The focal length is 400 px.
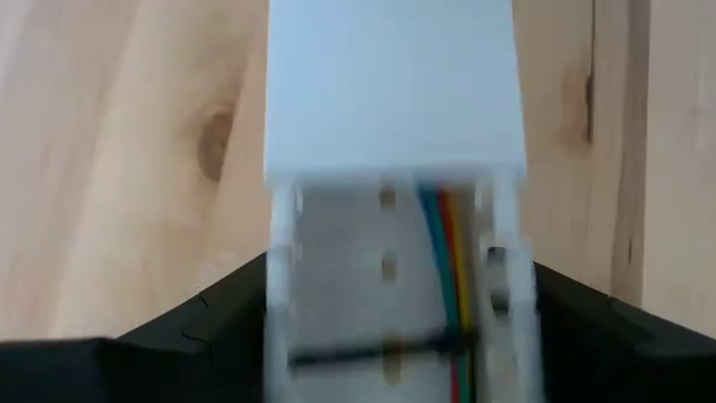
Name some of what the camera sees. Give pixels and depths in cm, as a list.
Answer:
- white lid [391, 75]: 7.9 cm

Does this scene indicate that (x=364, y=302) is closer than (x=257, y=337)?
No

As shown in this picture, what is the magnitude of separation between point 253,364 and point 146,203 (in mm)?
73

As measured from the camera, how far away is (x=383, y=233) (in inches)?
4.11

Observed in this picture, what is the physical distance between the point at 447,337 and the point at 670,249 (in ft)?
0.23

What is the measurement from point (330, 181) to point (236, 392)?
41 mm

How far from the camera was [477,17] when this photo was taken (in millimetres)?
81

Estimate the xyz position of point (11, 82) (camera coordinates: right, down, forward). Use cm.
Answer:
(-11.9, -4.1, 13.5)

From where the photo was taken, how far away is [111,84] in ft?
0.43

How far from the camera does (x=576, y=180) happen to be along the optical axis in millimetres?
117

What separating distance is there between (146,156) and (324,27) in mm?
79

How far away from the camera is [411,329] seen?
0.334 ft

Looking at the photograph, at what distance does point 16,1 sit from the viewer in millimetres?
141

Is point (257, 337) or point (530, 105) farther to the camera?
point (530, 105)

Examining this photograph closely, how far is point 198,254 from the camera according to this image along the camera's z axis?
0.392 ft

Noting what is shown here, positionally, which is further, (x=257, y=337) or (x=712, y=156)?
(x=712, y=156)

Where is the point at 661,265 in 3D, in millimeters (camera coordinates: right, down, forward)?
(86, 18, 111)

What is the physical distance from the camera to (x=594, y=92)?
12.2 centimetres
